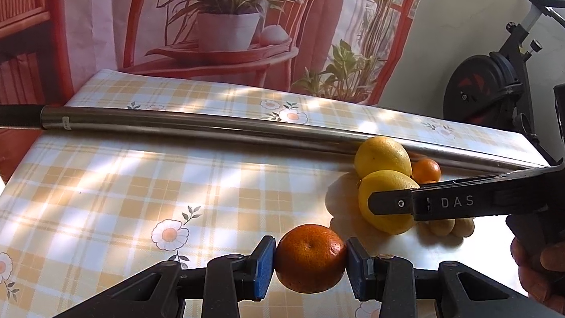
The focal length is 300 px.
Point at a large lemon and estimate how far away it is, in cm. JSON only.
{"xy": [379, 153], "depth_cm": 29.5}
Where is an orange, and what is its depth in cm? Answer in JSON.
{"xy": [310, 254], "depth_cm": 12.9}
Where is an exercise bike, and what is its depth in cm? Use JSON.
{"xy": [489, 88], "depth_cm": 113.1}
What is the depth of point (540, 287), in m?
0.15
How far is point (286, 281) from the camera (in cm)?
13.2
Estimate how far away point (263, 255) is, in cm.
11.7
